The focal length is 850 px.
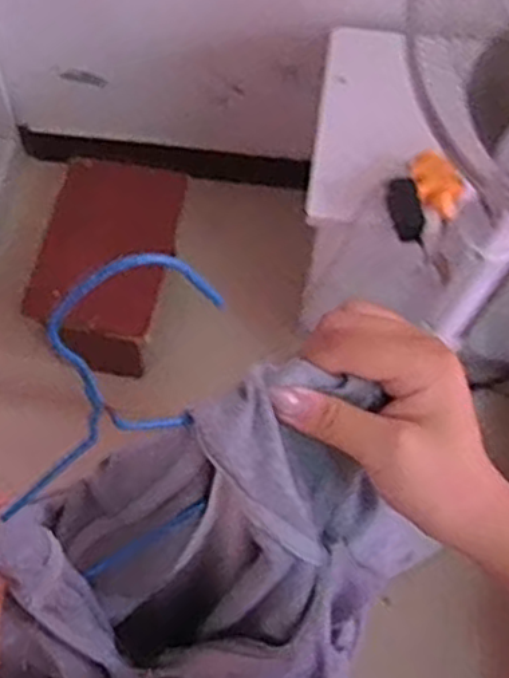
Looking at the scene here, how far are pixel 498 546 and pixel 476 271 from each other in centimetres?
53.2

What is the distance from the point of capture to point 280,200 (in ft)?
5.909

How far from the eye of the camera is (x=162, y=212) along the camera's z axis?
1.613 metres

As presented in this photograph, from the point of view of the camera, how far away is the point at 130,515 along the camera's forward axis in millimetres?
446

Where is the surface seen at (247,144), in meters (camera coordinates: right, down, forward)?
(-0.019, -0.397, 1.710)

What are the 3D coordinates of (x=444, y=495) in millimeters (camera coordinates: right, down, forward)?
(80, 66, 384)

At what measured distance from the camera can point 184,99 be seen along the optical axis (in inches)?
65.32

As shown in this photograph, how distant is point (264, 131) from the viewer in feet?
5.506

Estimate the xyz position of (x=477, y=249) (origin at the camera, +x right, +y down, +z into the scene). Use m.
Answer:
(0.218, -0.091, 0.880)

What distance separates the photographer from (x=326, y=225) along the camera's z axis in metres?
1.306

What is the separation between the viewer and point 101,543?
1.475ft

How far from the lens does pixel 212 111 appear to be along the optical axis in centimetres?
167.3

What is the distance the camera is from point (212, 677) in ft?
1.603
